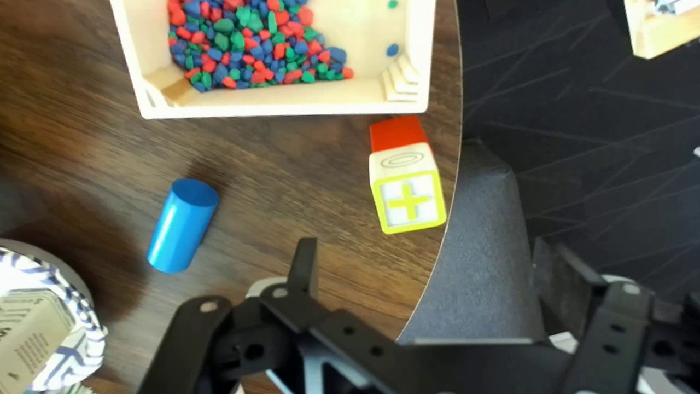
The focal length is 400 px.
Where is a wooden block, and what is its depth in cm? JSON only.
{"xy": [410, 197], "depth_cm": 19.0}
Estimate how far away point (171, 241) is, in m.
0.260
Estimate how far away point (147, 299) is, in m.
0.323
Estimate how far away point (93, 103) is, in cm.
24.7
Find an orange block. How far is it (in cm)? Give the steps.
Pixel: (397, 133)
Opposite edges: (370, 137), (423, 129)
Span in the image = √((423 - 370)² + (137 - 129)²) = 54 px
Actual span ≈ 3.1 cm
Depth = focal length · actual span / span in the image = 400 · 3.1 / 54 = 23.0 cm
